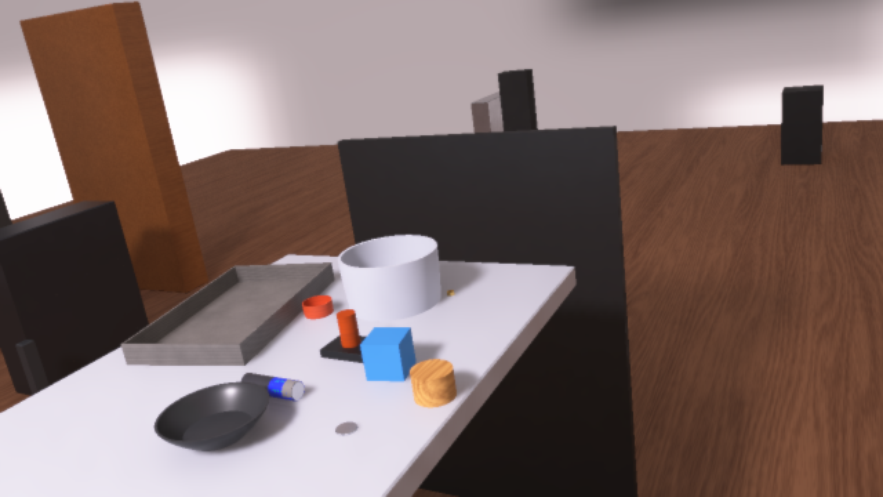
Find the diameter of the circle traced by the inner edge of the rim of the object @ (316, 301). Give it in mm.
37 mm
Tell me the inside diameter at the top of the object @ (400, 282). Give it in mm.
122 mm
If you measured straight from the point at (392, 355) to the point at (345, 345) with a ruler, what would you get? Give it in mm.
99 mm
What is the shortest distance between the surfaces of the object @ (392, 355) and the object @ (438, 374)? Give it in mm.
29 mm
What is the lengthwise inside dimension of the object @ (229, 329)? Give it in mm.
264 mm
